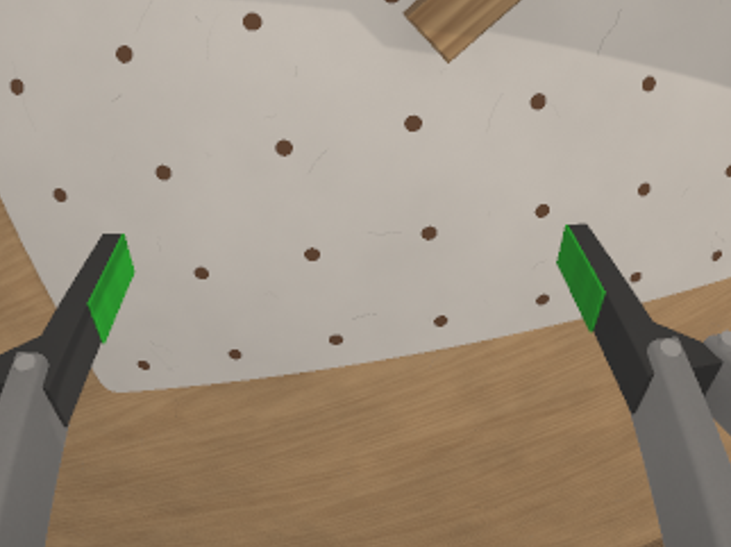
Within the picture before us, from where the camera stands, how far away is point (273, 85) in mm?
218

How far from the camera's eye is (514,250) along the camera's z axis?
0.899 feet

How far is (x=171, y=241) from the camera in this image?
259 millimetres

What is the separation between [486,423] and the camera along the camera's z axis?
355mm

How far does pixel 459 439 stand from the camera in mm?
363

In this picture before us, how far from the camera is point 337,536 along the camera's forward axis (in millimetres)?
433

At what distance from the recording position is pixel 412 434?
14.00 inches

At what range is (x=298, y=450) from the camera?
359 mm

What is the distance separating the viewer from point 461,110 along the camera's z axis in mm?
230
